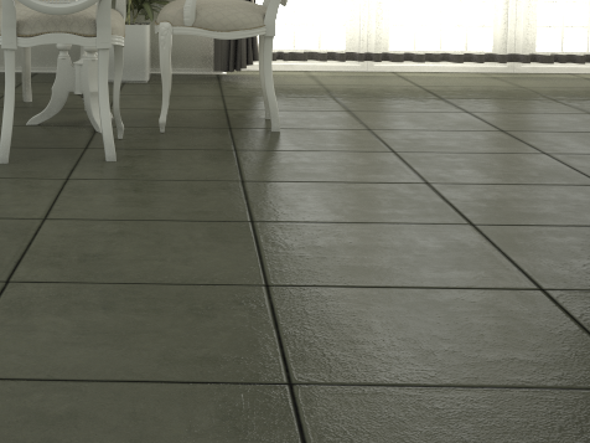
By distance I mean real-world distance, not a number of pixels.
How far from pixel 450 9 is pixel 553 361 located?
17.7ft

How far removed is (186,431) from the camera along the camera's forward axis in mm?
1746

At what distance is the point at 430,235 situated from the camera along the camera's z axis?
3041 mm

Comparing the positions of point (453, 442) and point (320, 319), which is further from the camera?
point (320, 319)

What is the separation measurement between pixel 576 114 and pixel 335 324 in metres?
3.61

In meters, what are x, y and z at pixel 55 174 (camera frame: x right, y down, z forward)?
(-0.82, -0.15, 3.70)

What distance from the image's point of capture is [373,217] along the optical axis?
3219 millimetres

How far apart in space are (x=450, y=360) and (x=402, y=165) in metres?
2.00

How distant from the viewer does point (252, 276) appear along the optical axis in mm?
2591

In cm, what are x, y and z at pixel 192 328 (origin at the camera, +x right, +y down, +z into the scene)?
(-20, 21, 221)

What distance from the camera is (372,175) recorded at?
12.6 ft

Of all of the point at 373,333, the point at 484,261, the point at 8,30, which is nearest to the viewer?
the point at 373,333

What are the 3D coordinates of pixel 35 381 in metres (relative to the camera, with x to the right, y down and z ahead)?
(-0.45, 0.28, 1.91)

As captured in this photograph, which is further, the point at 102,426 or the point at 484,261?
the point at 484,261

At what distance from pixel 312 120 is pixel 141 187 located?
5.72 ft

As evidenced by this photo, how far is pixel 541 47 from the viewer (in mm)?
7306

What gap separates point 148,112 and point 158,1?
1607 mm

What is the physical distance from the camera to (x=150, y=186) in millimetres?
3546

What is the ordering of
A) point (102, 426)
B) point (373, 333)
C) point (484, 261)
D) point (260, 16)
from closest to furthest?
1. point (102, 426)
2. point (373, 333)
3. point (484, 261)
4. point (260, 16)

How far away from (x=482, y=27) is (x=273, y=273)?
16.3ft

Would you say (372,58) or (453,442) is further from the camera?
(372,58)

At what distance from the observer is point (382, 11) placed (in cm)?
713

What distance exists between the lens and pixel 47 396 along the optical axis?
6.06ft
